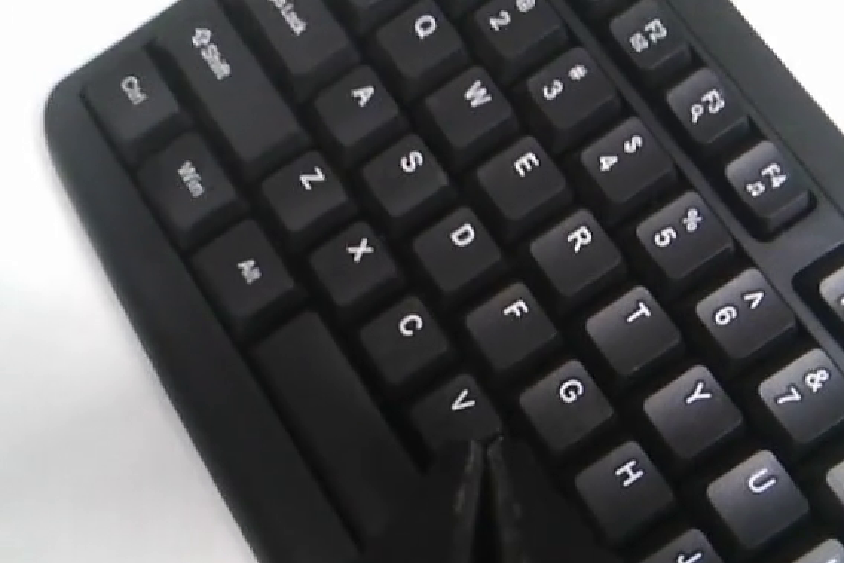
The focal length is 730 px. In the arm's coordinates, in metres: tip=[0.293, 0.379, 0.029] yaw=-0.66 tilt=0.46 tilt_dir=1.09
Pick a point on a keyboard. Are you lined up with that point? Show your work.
Keyboard: at (394, 229)
Where the gripper would land: (489, 512)
Error right in the picture ≈ -0.021 m
Error up in the picture ≈ 0.057 m
Picture right, in the arm's axes = (cos(yaw), sin(yaw)) = (cos(-0.66), sin(-0.66)) = (0.790, -0.613)
Picture up, in the arm's axes = (-sin(yaw), cos(yaw)) = (0.613, 0.790)
Move = error right · picture right + error up · picture up = -0.021 · (0.790, -0.613) + 0.057 · (0.613, 0.790) = (0.018, 0.058) m
Goal = tip + move = (0.293, 0.379) + (0.018, 0.058) = (0.311, 0.437) m
Length of the move = √(0.018² + 0.058²) = 0.061 m
Lined up (within 0.02 m)? 0.061 ≥ 0.02, so no
